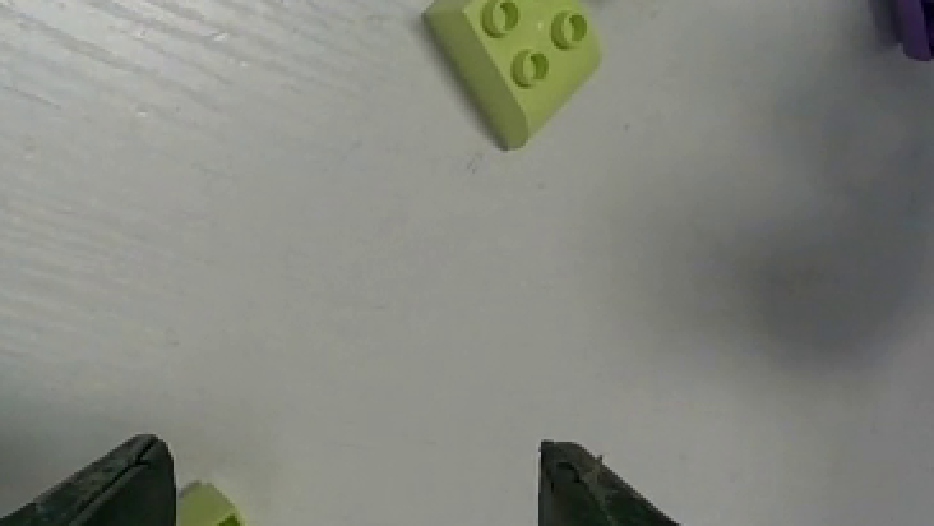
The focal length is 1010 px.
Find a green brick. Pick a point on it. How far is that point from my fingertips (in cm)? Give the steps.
Where the fingertips would meet: at (353, 462), depth ≈ 14.9 cm
Green brick: at (514, 31), depth ≈ 25.5 cm
Ahead = object depth - fingertip depth = 25.5 - 14.9 = 10.6 cm
Right of the fingertips ≈ 3.7 cm
Down from the fingertips ≈ -9.8 cm
Straight-line distance = √(ahead² + right² + down²) = √(10.6² + 3.7² + (-9.8)²) = 14.9 cm
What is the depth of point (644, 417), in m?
0.34
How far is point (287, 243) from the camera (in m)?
0.26
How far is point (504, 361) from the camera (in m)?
0.31
